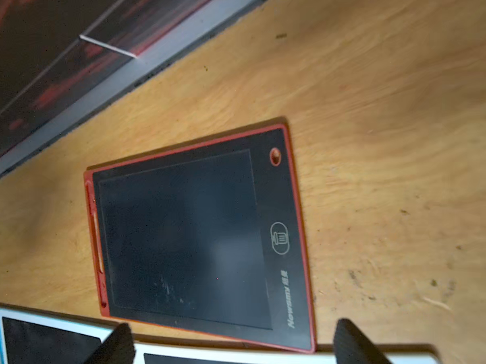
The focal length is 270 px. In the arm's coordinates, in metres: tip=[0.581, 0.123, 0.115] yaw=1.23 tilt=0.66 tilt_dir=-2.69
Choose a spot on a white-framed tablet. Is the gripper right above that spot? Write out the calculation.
White-framed tablet: at (46, 346)
Going straight down, the gripper lands at: (295, 261)
Error right in the picture ≈ -0.313 m
Error up in the picture ≈ -0.150 m
Picture right, in the arm's axes = (cos(yaw), sin(yaw)) = (cos(1.23), sin(1.23)) = (0.334, 0.942)
Picture up, in the arm's axes = (-sin(yaw), cos(yaw)) = (-0.942, 0.334)
Move = error right × picture right + error up × picture up = -0.313 × (0.334, 0.942) + (-0.150) × (-0.942, 0.334) = (0.037, -0.345) m
Target = tip + move = (0.581, 0.123) + (0.037, -0.345) = (0.618, -0.222) m
Distance to move = √(0.037² + (-0.345)²) = 0.347 m
Lined up (within 0.02 m)? 0.347 ≥ 0.02, so no
